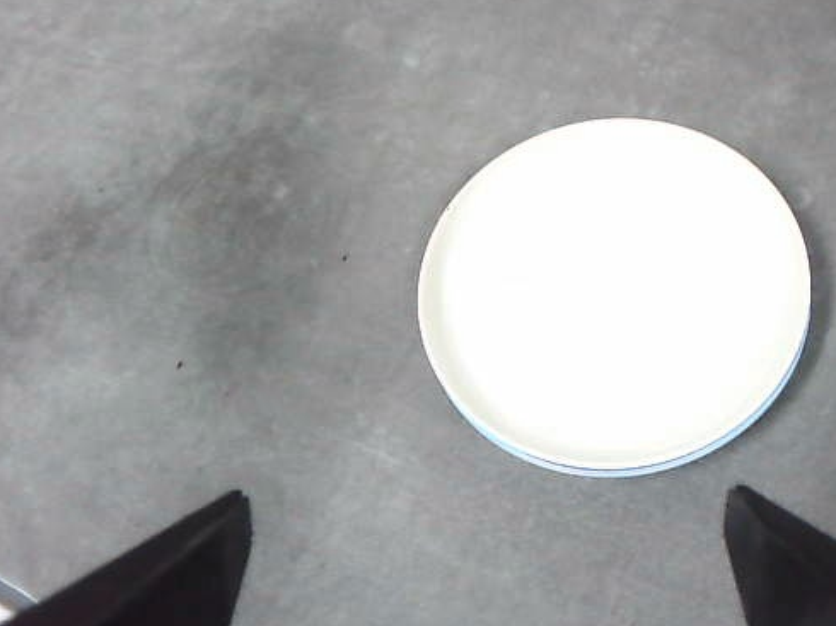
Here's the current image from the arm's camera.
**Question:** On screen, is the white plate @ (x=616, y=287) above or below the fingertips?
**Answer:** above

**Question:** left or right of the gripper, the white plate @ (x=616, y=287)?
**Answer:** right

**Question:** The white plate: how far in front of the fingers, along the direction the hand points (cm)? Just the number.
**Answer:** 30.8

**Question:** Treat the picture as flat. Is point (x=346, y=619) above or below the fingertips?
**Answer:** below

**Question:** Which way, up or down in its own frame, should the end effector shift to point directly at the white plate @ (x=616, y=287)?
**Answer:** down

